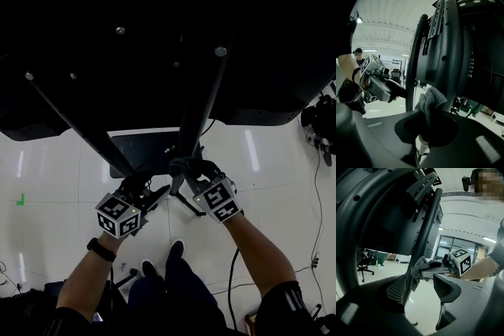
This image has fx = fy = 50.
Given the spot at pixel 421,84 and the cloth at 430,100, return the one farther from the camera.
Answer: spot at pixel 421,84
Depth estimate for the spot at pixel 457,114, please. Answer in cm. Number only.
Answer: 100.6
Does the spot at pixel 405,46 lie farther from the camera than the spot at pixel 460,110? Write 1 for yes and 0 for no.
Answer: 1
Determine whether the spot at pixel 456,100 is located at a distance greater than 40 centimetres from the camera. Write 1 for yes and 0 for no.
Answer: 1
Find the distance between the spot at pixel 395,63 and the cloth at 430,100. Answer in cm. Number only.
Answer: 525.3
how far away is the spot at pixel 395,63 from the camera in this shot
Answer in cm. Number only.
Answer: 437.1
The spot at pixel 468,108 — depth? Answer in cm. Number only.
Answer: 107.8
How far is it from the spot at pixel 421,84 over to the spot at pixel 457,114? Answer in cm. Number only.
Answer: 302.1
